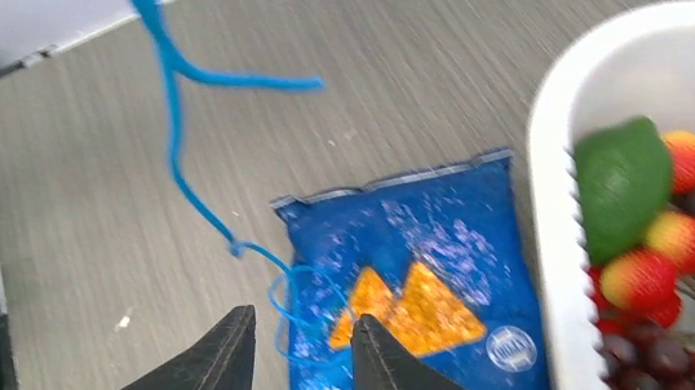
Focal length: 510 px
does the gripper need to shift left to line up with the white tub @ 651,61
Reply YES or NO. NO
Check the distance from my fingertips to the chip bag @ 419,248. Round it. Roughly 22 cm
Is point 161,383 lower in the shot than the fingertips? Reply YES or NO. YES
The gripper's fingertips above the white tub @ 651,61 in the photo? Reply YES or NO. NO
